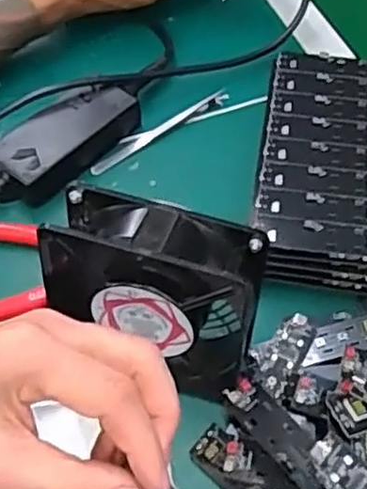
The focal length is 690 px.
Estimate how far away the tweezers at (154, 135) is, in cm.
55.9
